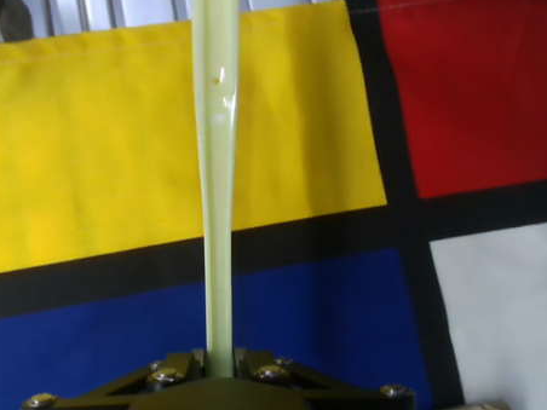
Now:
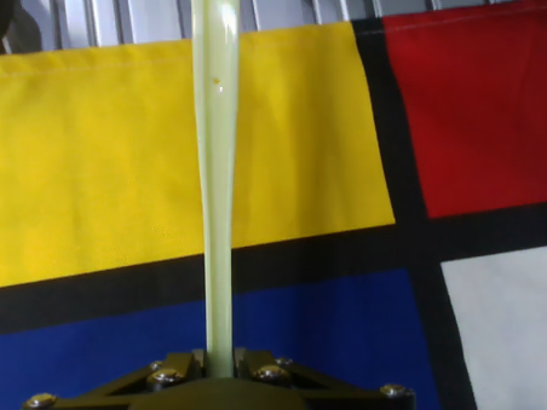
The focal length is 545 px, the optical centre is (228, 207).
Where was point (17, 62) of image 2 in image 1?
[10, 50]
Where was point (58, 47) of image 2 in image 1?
[50, 31]
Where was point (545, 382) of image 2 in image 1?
[525, 353]
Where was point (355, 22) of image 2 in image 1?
[348, 0]
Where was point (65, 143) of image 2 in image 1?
[63, 130]
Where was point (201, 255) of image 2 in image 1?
[201, 240]
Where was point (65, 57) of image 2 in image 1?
[58, 43]
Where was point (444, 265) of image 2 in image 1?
[433, 244]
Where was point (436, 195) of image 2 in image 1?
[427, 176]
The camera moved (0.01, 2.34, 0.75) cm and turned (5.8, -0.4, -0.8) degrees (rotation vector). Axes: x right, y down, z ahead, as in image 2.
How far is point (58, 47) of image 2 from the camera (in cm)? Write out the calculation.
Same point in image 1: (50, 31)
Lens distortion: small
With the camera's turn undone = (50, 31) rotated by (-5.8, 0.4, 0.8) degrees = (61, 88)
Parallax in y = 88 - 47 = 41 px
Pixels from centre = 88 - 207 = -119 px
Depth = (focal length * move down - pixels from centre * move ahead) / parallax = (545 * 2.34 - (-119) * 0.75) / 41 = (1275.3 - (-89.25)) / 41 = 1364.55 / 41 = 33.3 cm
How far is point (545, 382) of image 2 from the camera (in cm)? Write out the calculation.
Same point in image 1: (525, 353)
Lens distortion: small
With the camera's turn undone = (525, 353) rotated by (-5.8, 0.4, 0.8) degrees = (538, 419)
Parallax in y = 419 - 382 = 37 px
Pixels from centre = 419 - 207 = 212 px
Depth = (focal length * move down - pixels from centre * move ahead) / parallax = (545 * 2.34 - 212 * 0.75) / 37 = (1275.3 - 159) / 37 = 1116.3 / 37 = 30.2 cm
